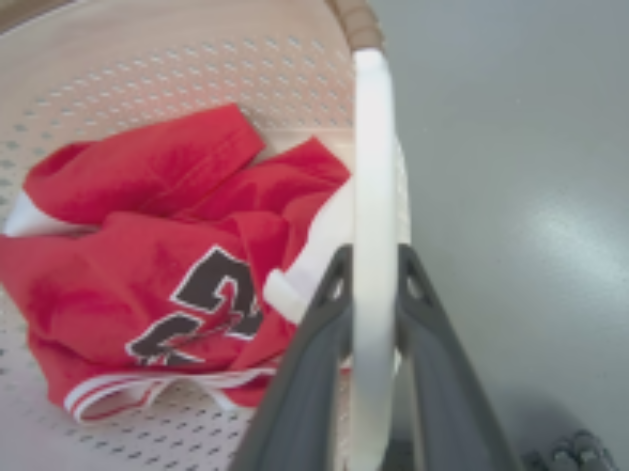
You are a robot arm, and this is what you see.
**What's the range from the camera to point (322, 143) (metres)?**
0.241 meters

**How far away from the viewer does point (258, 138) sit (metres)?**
0.242 meters

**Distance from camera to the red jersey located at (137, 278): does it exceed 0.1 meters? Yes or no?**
Yes

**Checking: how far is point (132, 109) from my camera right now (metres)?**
0.248 meters

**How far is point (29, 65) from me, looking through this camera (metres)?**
0.213 meters

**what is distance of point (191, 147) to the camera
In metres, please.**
0.234 meters

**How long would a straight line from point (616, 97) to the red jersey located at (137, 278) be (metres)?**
0.355 meters

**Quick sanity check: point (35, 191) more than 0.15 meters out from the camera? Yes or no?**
Yes

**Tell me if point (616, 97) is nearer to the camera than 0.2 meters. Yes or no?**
No

